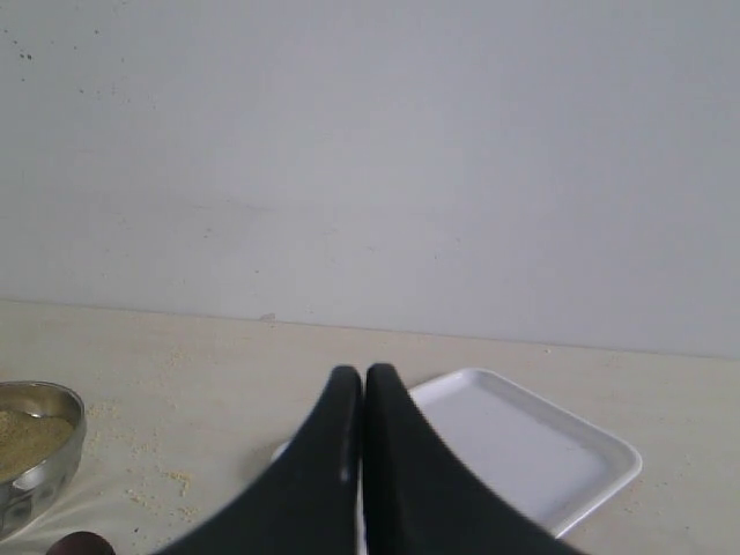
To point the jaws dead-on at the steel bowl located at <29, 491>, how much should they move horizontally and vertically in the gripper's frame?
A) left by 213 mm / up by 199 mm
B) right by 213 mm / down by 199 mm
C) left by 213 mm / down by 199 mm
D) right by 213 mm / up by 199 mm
C
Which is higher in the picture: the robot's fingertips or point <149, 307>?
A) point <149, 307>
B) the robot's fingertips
A
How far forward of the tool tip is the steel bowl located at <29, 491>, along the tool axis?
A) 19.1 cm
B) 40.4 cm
A
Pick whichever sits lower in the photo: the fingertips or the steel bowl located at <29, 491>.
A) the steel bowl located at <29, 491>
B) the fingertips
A
